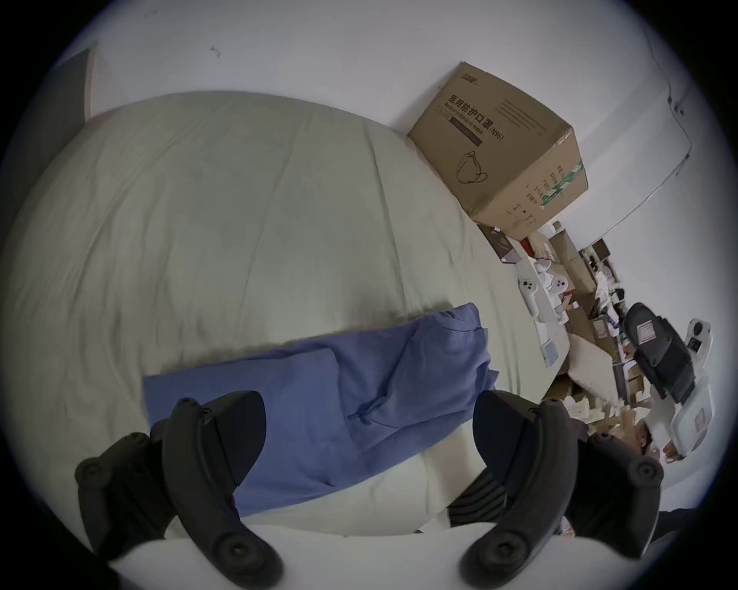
i need the depth for the spot at pixel [379, 445]
20.8 centimeters.
Give me the range from the camera to the spot at pixel [415, 252].
40.1 centimeters.
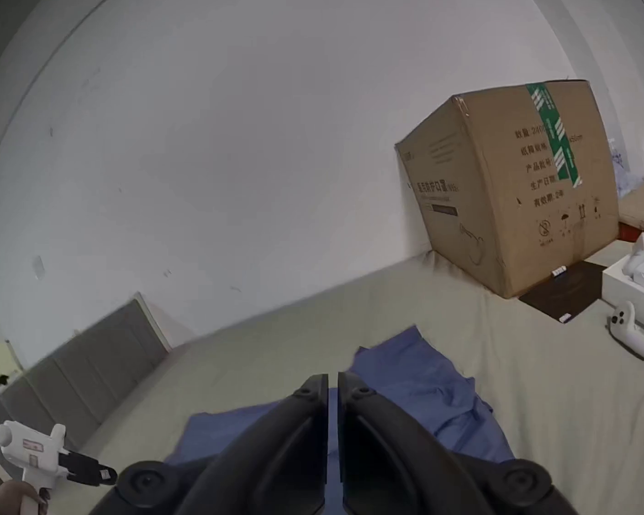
i need the depth for the spot at pixel [160, 91]
99.8 centimeters.
Give me the range from the camera to the spot at pixel [503, 432].
24.5 centimeters.
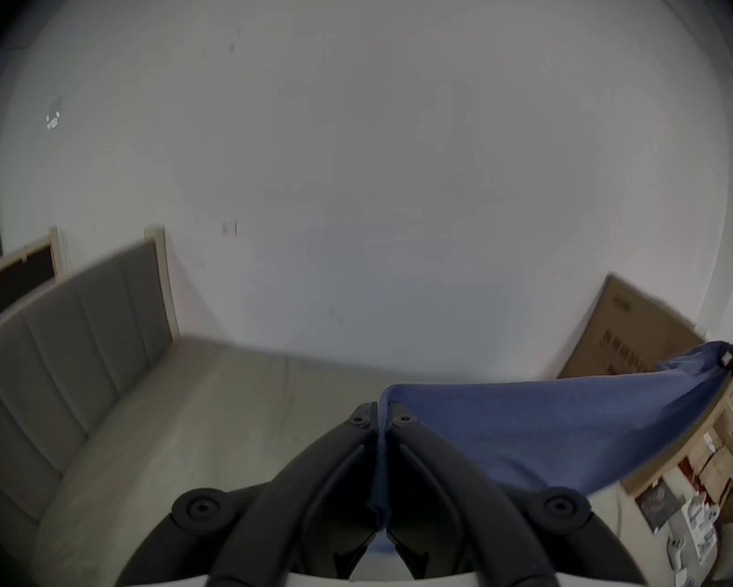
i need the depth for the spot at pixel [546, 341]
75.8 centimeters.
Give me the range from the camera to the spot at pixel [592, 200].
54.8 centimeters.
